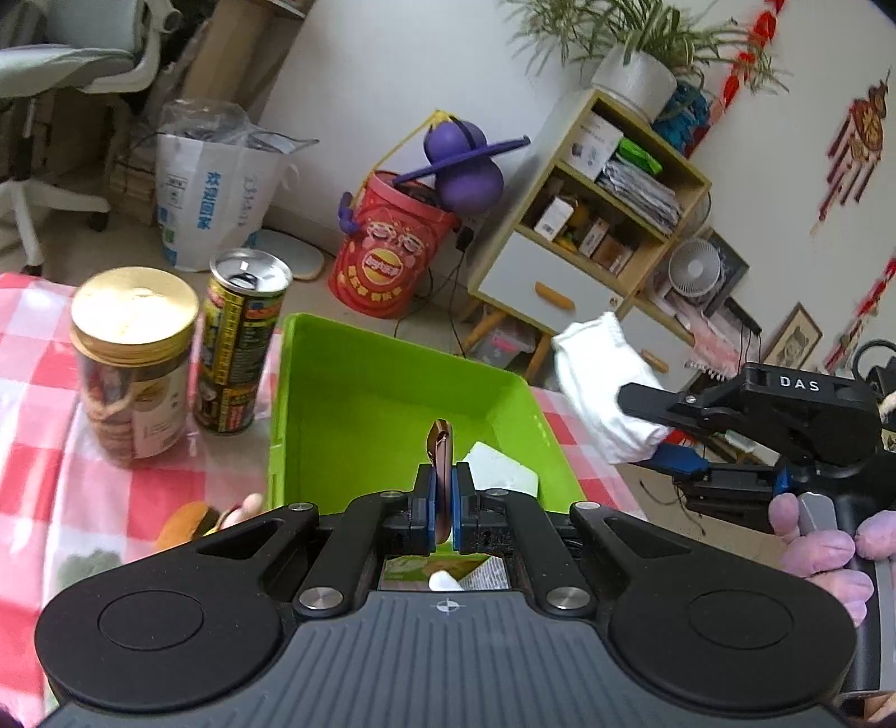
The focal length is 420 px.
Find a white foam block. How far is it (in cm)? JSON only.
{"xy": [502, 471], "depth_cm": 35.9}
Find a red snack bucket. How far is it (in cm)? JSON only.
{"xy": [392, 252], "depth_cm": 102.4}
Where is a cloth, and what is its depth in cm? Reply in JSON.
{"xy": [605, 381], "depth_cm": 21.6}
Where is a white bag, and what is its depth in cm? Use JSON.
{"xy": [213, 196], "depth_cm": 80.0}
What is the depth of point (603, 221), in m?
1.07
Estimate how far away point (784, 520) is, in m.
0.15
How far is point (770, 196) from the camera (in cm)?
106.3
